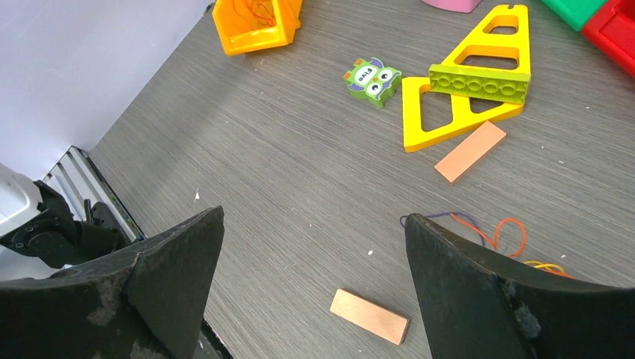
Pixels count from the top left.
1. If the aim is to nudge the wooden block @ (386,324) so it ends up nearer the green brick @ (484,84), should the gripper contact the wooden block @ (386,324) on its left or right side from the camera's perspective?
left
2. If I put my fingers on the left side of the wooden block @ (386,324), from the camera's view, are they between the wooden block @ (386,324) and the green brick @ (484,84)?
no
